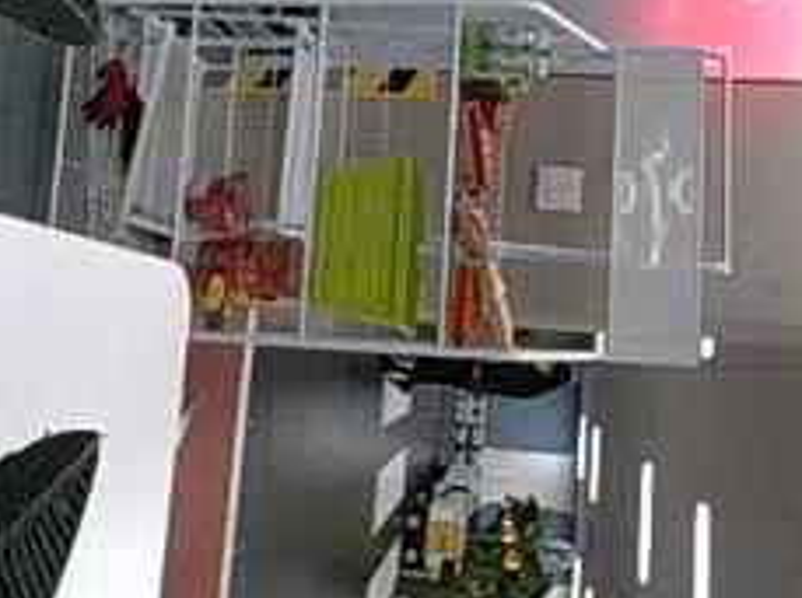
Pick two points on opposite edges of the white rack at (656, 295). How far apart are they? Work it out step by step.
True size ≈ 138.4 cm
Edges: (61, 166), (698, 186)
Apparent size = √((698 − 61)² + (186 − 166)²) = 637 px
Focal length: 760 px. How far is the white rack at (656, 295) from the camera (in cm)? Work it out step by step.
Distance = focal length × true size / apparent size = 760 × 138.4 / 637 = 165.1 cm
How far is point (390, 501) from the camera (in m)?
7.25
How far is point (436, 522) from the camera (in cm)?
855.3
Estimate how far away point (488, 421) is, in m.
10.77
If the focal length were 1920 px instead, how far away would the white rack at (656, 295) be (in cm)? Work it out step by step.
Distance = focal length × true size / apparent size = 1920 × 138.4 / 637 = 417.2 cm
